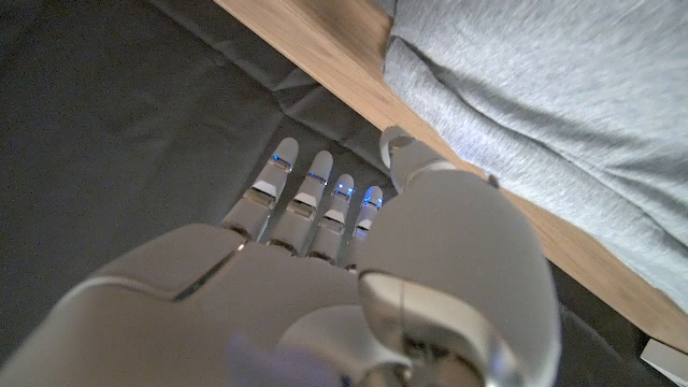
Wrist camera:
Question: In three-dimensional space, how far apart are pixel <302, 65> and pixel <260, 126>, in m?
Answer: My estimate is 0.097 meters.

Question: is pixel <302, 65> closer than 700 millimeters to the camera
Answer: Yep.

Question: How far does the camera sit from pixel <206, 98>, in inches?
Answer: It's 12.8 inches away.

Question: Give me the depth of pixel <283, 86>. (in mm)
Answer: I'd estimate 339 millimeters.

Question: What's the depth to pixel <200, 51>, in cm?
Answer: Its depth is about 32.2 centimeters.

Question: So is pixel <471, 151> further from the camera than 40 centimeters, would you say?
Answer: Nope.

